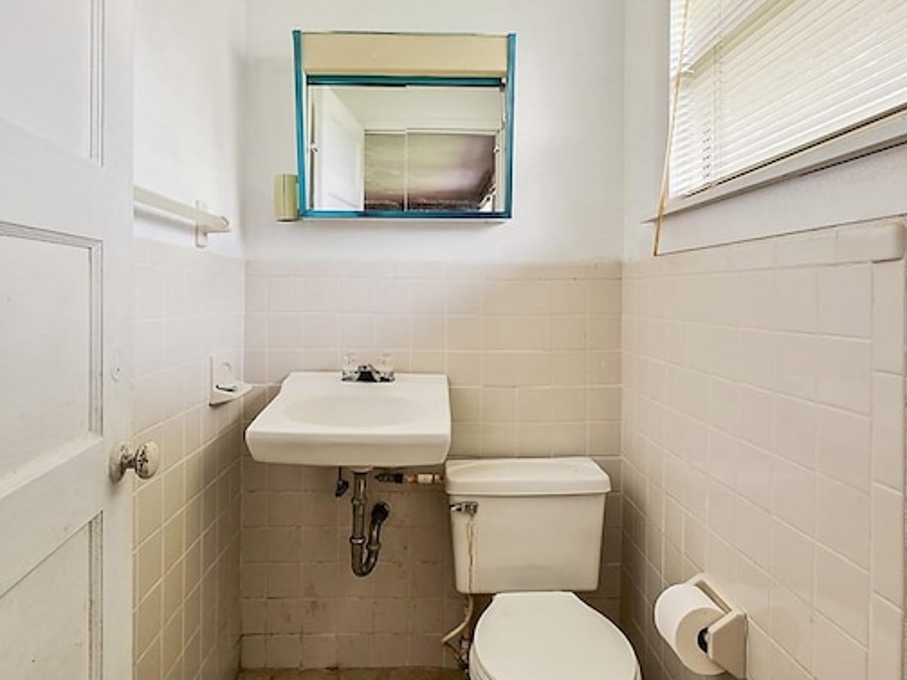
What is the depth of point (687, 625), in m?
1.055
